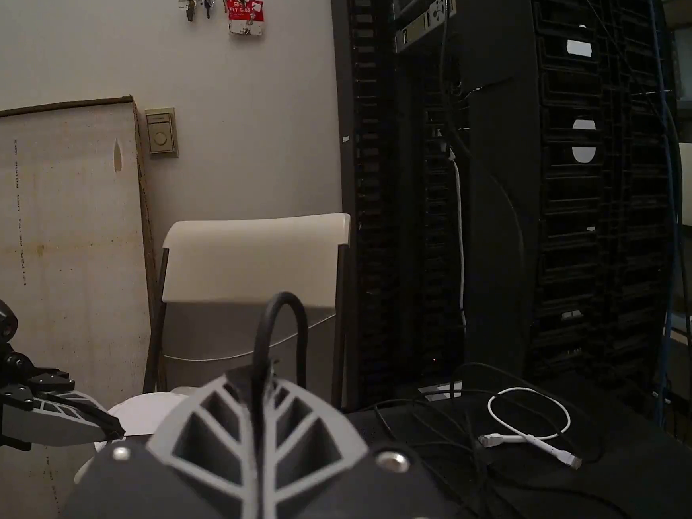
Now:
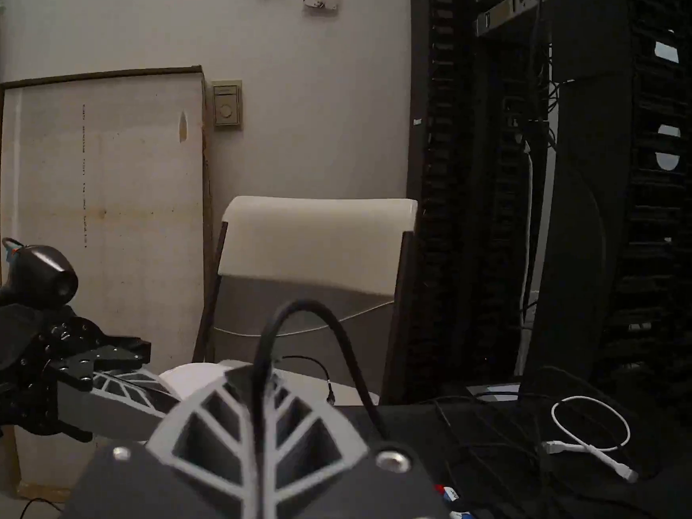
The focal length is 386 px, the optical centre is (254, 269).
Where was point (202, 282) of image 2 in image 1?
[147, 310]
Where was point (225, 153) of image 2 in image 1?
[162, 181]
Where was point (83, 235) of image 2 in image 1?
[22, 271]
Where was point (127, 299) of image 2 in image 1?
[72, 334]
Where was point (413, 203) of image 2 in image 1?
[346, 217]
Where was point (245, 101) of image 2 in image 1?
[178, 128]
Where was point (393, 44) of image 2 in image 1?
[318, 66]
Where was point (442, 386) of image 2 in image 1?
[395, 390]
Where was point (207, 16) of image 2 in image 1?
[136, 47]
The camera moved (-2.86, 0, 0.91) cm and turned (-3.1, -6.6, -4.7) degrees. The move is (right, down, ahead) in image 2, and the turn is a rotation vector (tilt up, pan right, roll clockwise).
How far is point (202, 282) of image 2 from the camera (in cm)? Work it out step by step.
Match in image 1: (147, 310)
Lens distortion: small
Corrected for the turn = (147, 310) rotated by (3.1, 6.6, 4.7) degrees = (192, 281)
Shift in x = 192 - 202 = -10 px
Pixels from centre = 192 - 254 = -62 px
Depth = (focal length * move right - pixels from centre * move ahead) / shift = (386 * (-2.86) - (-62) * 0.91) / (-10) = (-1103.96 - (-56.42)) / (-10) = -1047.54 / (-10) = 104.8 cm
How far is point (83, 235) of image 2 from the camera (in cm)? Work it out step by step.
Match in image 1: (22, 271)
Lens distortion: too large to triangulate
Depth by eye ~ 106.7 cm
